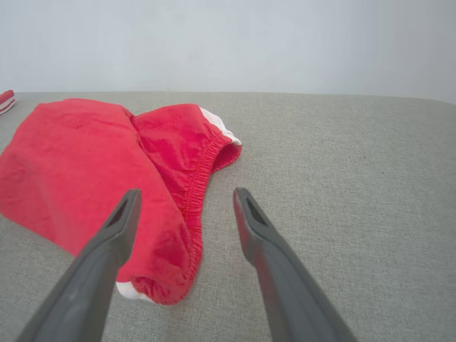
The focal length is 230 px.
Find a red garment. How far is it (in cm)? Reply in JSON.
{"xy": [88, 151], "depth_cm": 19.4}
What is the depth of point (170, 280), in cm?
14.3
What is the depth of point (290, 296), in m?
0.061
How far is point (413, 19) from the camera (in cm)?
37.7
